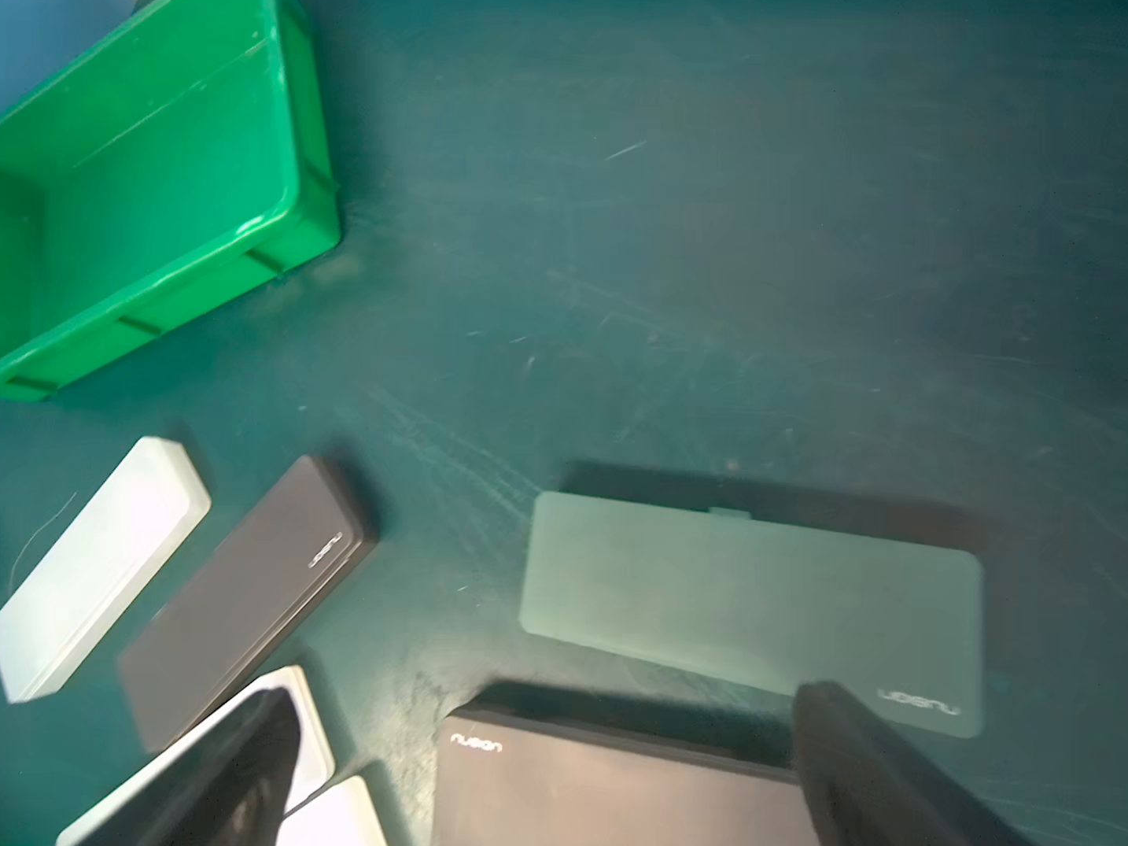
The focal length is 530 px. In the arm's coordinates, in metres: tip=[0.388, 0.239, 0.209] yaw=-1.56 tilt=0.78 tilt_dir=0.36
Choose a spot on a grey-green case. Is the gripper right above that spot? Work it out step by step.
Grey-green case: pixel (767, 605)
Where the gripper would land: (650, 637)
Gap right in the image ~ 0.053 m
Gap up in the image ~ 0.014 m
Image right, in the arm's axes = (cos(yaw), sin(yaw)) = (cos(-1.56), sin(-1.56)) = (0.011, -1.000)
Image up, in the arm's axes = (-sin(yaw), cos(yaw)) = (1.000, 0.011)
Move = gap right * image right + gap up * image up = 0.053 * (0.011, -1.000) + 0.014 * (1.000, 0.011) = (0.015, -0.053) m
New position = tip + move = (0.388, 0.239) + (0.015, -0.053) = (0.403, 0.186) m
Distance to move = sqrt(0.015**2 + (-0.053)**2) = 0.055 m
Lined up (within 0.02 m)? 0.055 >= 0.02, so no
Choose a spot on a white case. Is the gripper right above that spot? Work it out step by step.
White case: pixel (149, 504)
Where the gripper would land: (650, 637)
Gap right in the image ~ -0.353 m
Gap up in the image ~ 0.072 m
Image right, in the arm's axes = (cos(yaw), sin(yaw)) = (cos(-1.56), sin(-1.56)) = (0.011, -1.000)
Image up, in the arm's axes = (-sin(yaw), cos(yaw)) = (1.000, 0.011)
Move = gap right * image right + gap up * image up = -0.353 * (0.011, -1.000) + 0.072 * (1.000, 0.011) = (0.068, 0.354) m
New position = tip + move = (0.388, 0.239) + (0.068, 0.354) = (0.456, 0.593) m
Distance to move = sqrt(0.068**2 + 0.354**2) = 0.360 m
Lined up (within 0.02 m)? 0.360 >= 0.02, so no
